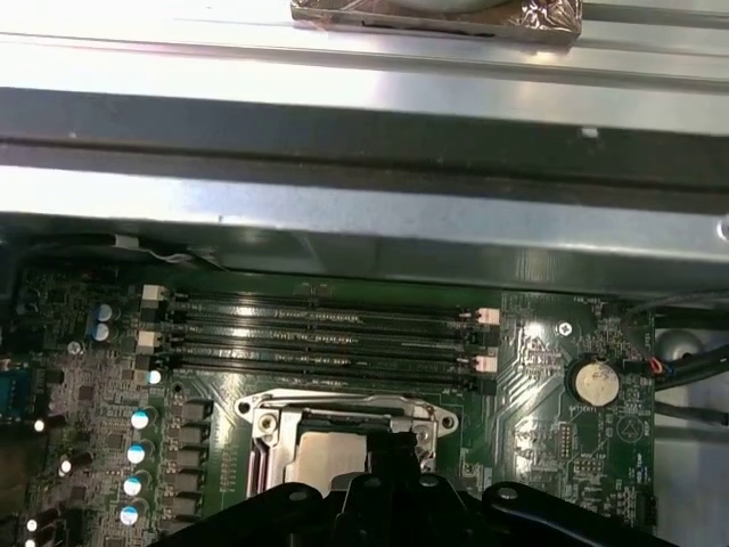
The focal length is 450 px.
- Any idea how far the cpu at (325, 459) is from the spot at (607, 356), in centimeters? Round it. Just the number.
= 14
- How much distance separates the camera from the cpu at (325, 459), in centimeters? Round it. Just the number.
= 20
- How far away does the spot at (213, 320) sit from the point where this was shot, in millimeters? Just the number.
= 210
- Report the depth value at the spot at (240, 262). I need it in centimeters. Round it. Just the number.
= 19
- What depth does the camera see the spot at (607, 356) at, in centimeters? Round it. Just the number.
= 21
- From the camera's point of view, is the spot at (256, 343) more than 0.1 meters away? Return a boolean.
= true
